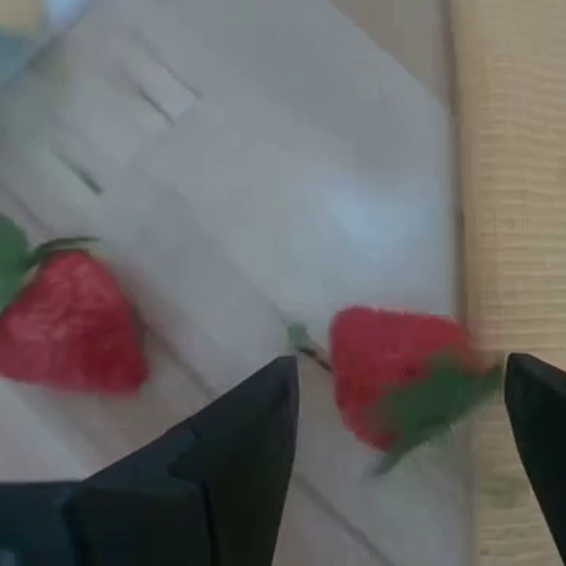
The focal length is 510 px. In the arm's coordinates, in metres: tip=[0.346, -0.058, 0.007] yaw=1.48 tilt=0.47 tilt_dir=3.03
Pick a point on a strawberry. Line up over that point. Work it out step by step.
Strawberry: at (411, 378)
Spot straight below the gripper: (402, 369)
Offset right in the image ≈ 0.002 m
Offset up in the image ≈ -0.002 m
Image right, in the arm's axes = (cos(yaw), sin(yaw)) = (cos(1.48), sin(1.48)) = (0.091, 0.996)
Image up, in the arm's axes = (-sin(yaw), cos(yaw)) = (-0.996, 0.091)
Move = offset right × image right + offset up × image up = 0.002 × (0.091, 0.996) + (-0.002) × (-0.996, 0.091) = (0.002, 0.002) m
Goal = tip + move = (0.346, -0.058) + (0.002, 0.002) = (0.348, -0.056) m
Length of the move = √(0.002² + 0.002²) = 0.003 m
Lined up already (within 0.02 m)? 0.003 < 0.02, so yes
